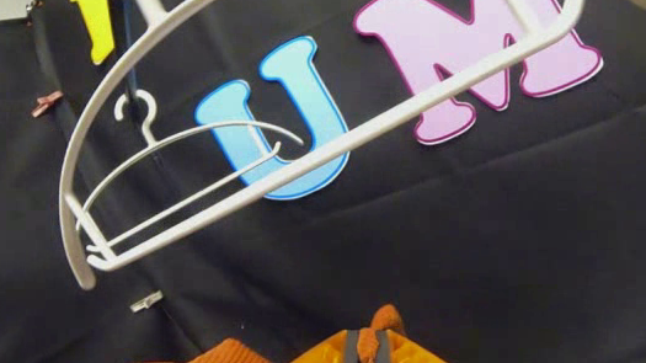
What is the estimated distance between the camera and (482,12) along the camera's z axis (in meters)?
0.534

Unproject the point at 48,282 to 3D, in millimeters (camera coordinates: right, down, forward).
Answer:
(-918, 396, 1035)

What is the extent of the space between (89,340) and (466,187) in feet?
4.271

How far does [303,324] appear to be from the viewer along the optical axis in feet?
2.986

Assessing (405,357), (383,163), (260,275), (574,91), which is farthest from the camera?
(260,275)

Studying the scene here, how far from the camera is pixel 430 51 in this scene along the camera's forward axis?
0.580 metres

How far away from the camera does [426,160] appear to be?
63.7 cm

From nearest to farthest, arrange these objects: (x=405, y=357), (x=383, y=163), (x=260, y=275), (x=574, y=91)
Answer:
(x=405, y=357) → (x=574, y=91) → (x=383, y=163) → (x=260, y=275)

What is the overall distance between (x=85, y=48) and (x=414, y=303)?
3.492 feet

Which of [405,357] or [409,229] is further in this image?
[409,229]

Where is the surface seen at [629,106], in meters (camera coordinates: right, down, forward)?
(0.503, -0.132, 0.494)

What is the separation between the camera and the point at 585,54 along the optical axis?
0.490 m

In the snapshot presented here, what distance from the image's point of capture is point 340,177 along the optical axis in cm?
70.0

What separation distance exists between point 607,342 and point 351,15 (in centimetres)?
93.5

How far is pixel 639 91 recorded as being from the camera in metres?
0.482

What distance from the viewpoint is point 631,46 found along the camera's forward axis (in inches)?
18.20

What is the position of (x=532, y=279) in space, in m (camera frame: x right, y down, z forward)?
(0.382, 0.217, 0.639)

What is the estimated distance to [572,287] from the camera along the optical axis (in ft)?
2.031

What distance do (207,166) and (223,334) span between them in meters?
0.563

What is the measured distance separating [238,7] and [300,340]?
2.891 ft

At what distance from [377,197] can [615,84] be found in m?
0.472

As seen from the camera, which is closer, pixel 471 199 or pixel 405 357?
pixel 405 357

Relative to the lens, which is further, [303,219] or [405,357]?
[303,219]
